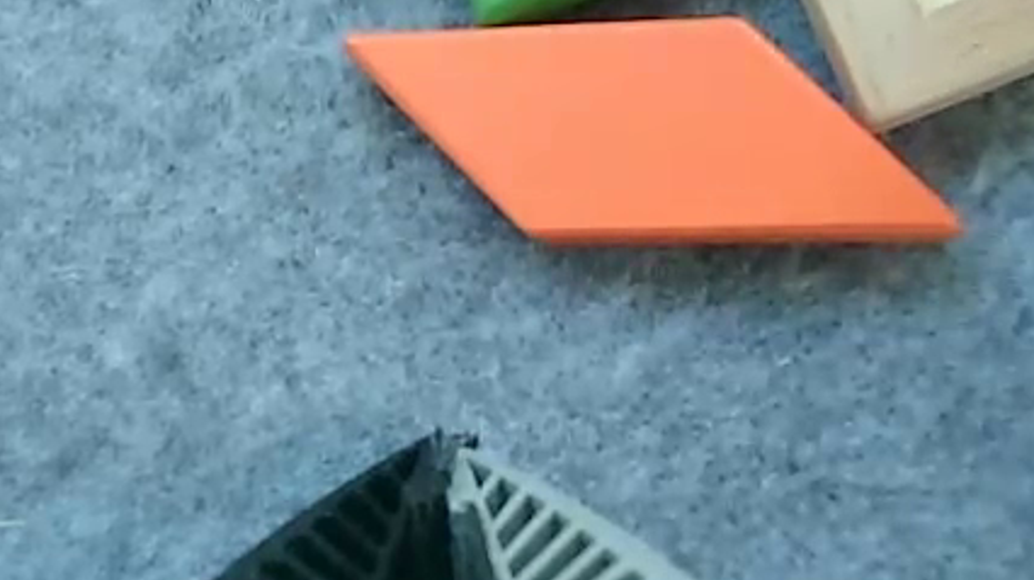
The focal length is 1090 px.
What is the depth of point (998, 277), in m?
0.126
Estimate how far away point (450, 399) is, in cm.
13.8
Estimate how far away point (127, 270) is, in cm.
14.7
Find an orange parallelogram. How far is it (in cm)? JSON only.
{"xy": [671, 129], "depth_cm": 12.4}
